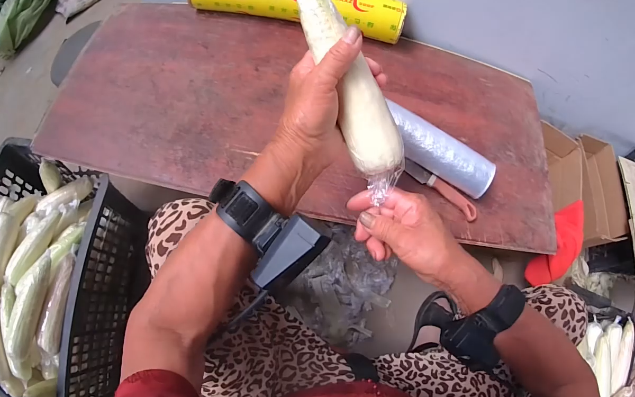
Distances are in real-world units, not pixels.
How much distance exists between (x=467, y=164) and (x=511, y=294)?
0.711ft

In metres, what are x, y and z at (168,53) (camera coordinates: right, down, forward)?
(-0.280, -0.262, 0.513)

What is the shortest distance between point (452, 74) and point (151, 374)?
0.648 m

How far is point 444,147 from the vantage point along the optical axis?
43.3cm

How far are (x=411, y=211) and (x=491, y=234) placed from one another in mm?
245

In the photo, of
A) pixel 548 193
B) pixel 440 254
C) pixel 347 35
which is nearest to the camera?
pixel 347 35

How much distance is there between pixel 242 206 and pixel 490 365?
28.1cm

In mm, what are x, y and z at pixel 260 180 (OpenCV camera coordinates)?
(-46, -15, 262)

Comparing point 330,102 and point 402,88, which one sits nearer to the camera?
point 330,102

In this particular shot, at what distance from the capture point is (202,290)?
0.246m

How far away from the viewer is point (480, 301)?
274 millimetres

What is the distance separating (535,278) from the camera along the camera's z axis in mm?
565

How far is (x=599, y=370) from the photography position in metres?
0.413

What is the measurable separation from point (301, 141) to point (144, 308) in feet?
0.637

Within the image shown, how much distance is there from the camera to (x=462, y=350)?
0.860 ft

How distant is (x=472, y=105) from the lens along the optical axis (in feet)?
1.759

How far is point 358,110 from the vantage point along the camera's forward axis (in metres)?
0.273

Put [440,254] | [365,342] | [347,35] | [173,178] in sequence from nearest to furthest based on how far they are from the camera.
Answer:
1. [347,35]
2. [440,254]
3. [173,178]
4. [365,342]

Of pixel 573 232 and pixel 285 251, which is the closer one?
pixel 285 251

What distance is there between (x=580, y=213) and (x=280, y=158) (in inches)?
25.58

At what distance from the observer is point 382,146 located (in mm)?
284

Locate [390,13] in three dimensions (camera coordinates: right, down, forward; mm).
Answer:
(124, -324, 495)
